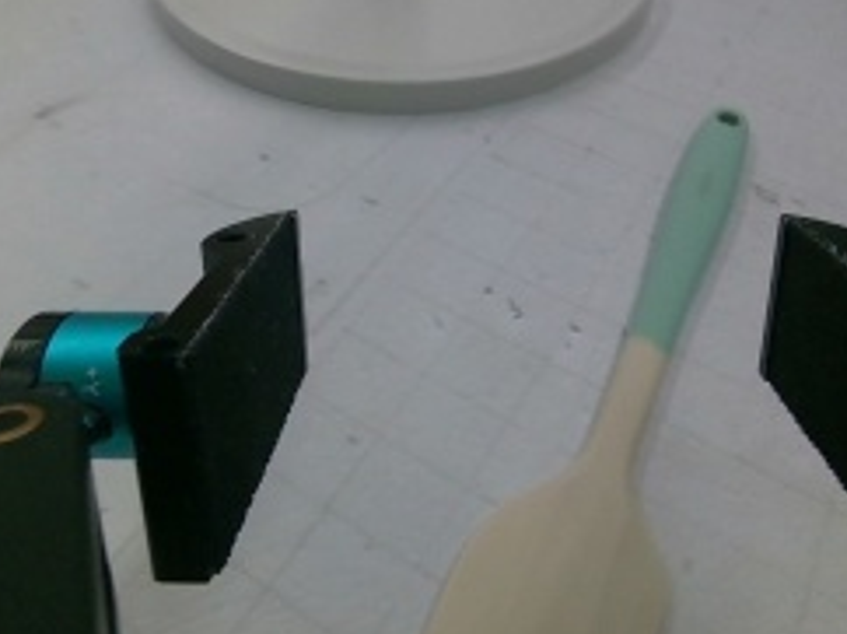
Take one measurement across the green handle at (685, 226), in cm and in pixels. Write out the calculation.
Actual size ≈ 1.7 cm
Edges: (660, 216), (716, 238)
Size in the image = √((716 - 660)² + (238 - 216)²) = 60 px
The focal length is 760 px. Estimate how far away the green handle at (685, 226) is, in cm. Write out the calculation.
Depth = focal length · actual size / size in the image = 760 · 1.7 / 60 = 21.5 cm
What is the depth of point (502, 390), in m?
0.186
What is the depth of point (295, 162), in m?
0.238
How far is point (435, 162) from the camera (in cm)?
24.1
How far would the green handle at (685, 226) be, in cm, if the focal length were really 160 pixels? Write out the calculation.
Depth = focal length · actual size / size in the image = 160 · 1.7 / 60 = 4.5 cm
